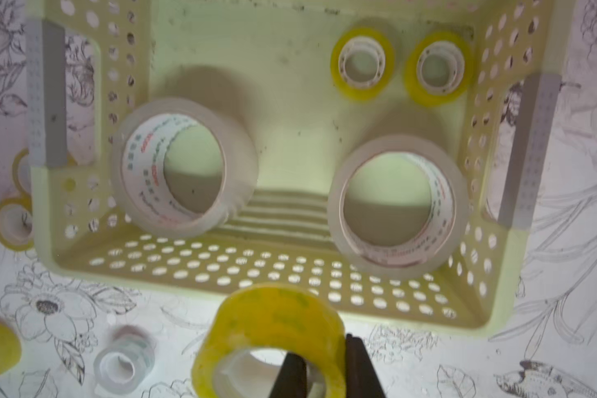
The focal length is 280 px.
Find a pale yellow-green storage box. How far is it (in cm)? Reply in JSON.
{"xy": [222, 32], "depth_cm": 22.9}
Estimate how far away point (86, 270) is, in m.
0.178
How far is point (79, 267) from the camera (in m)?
0.179
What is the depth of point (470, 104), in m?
0.218
